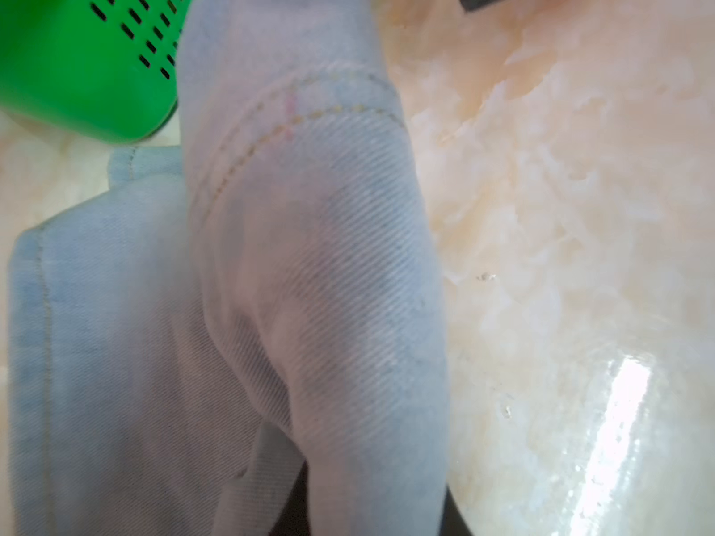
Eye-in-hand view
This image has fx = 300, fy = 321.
In camera coordinates, point (699, 412) has a depth of 3.8 inches.
As far as I can tell, point (626, 489) is 3.9 inches from the camera.
The picture puts point (605, 128) at a depth of 4.7 inches.
Along the camera's viewing axis, point (518, 93) is 5.1 inches out.
As far as I can tell, point (655, 265) is 4.2 inches from the camera.
